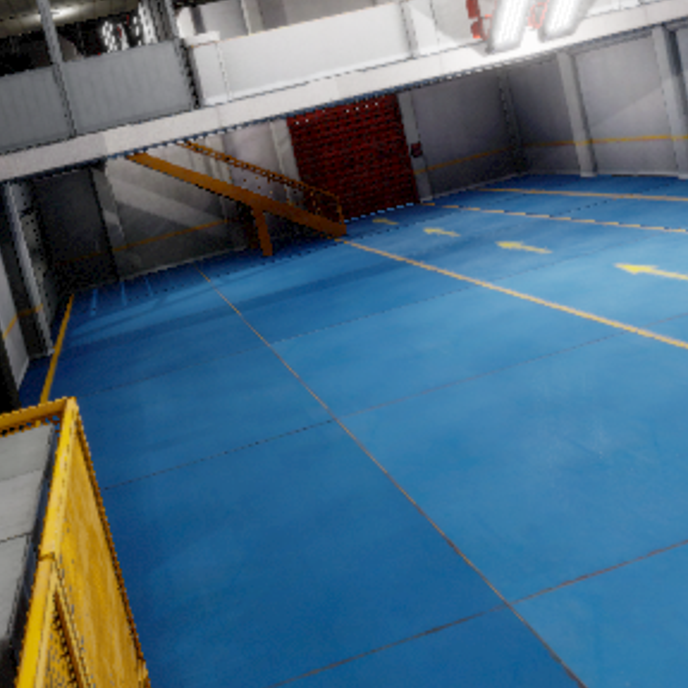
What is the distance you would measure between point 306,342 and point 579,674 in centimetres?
824

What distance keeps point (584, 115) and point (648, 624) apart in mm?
20078

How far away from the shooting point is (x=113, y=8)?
15773 millimetres

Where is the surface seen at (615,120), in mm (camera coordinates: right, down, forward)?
(7450, -6367, 21968)

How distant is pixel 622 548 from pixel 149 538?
13.6ft

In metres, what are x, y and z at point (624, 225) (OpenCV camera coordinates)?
(5.60, -2.54, 16.45)

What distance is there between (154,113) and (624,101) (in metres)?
14.6

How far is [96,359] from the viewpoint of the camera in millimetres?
14777

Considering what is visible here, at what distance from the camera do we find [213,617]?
635 centimetres

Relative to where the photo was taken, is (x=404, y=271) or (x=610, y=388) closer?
(x=610, y=388)

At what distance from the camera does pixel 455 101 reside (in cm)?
2594

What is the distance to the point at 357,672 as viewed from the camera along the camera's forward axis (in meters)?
5.55

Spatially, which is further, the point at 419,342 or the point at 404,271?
the point at 404,271

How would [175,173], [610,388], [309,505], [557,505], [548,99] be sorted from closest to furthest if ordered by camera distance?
[557,505] → [309,505] → [610,388] → [175,173] → [548,99]

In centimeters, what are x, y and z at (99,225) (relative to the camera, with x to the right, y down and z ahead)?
(-782, -376, 2325)

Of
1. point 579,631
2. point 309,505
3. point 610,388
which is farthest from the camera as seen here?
point 610,388

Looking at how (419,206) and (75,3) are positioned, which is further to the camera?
(419,206)

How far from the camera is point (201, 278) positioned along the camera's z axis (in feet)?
69.2

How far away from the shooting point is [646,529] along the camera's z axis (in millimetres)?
6522

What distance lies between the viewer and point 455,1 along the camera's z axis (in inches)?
506

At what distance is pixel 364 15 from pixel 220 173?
12.2 m

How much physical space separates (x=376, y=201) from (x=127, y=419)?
1652 cm

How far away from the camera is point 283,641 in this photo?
5.96 meters
